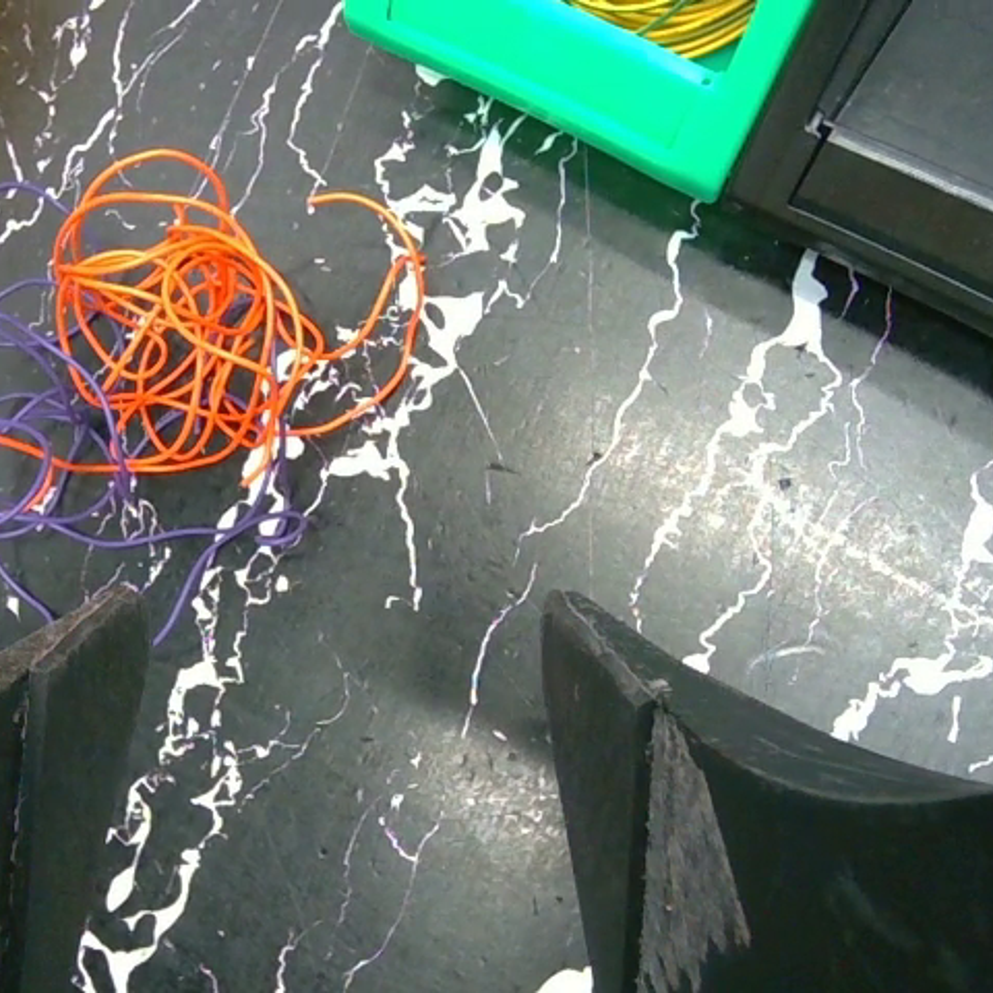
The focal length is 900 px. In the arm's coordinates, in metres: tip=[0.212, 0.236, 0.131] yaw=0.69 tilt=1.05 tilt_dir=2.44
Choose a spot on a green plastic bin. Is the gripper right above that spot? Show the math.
Green plastic bin: pixel (658, 108)
Spot straight below the gripper: (474, 621)
Offset right in the picture ≈ 0.058 m
Offset up in the picture ≈ 0.126 m
Picture right, in the arm's axes = (cos(yaw), sin(yaw)) = (cos(0.69), sin(0.69)) = (0.771, 0.637)
Picture up, in the arm's axes = (-sin(yaw), cos(yaw)) = (-0.637, 0.771)
Move = offset right × picture right + offset up × picture up = 0.058 × (0.771, 0.637) + 0.126 × (-0.637, 0.771) = (-0.036, 0.134) m
Target = tip + move = (0.212, 0.236) + (-0.036, 0.134) = (0.176, 0.370) m
Length of the move = √((-0.036)² + 0.134²) = 0.139 m
Lined up (within 0.02 m)? 0.139 ≥ 0.02, so no
